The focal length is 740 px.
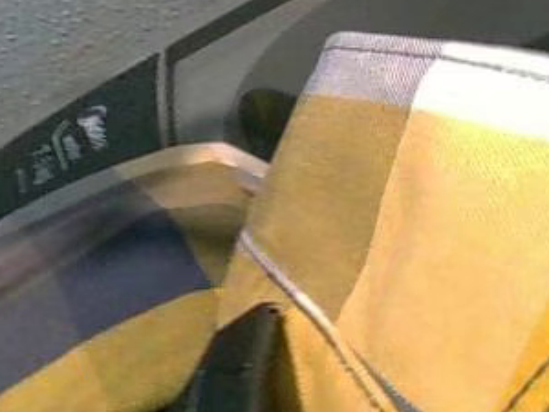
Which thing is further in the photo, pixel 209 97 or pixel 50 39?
pixel 50 39

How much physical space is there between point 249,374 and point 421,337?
0.81 inches

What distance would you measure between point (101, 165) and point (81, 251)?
0.242 ft

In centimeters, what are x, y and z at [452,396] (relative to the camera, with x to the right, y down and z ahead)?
(1.7, 1.8, 7.1)

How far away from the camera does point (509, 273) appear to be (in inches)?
2.82

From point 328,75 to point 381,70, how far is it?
0.017 m

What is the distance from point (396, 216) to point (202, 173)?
0.336ft

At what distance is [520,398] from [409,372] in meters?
0.014

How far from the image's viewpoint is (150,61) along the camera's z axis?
0.270 metres

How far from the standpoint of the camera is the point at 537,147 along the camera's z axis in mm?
74

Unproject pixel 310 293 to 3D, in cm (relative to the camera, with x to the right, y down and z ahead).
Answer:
(0.5, 1.2, 10.4)

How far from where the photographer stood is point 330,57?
0.407 feet

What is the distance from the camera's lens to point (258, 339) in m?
0.095

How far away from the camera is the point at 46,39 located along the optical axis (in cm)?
44.5

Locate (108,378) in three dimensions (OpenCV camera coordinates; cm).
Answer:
(-3.2, 3.3, 14.4)

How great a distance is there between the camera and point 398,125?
97 millimetres

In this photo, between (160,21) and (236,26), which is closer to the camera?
(236,26)

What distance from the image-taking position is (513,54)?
0.275ft

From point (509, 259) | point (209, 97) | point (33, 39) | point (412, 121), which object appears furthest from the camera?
point (33, 39)

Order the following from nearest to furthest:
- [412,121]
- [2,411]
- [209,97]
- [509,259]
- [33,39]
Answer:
[509,259], [412,121], [2,411], [209,97], [33,39]

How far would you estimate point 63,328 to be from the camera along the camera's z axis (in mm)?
155

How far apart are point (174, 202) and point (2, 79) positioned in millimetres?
315

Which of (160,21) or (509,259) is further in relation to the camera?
(160,21)
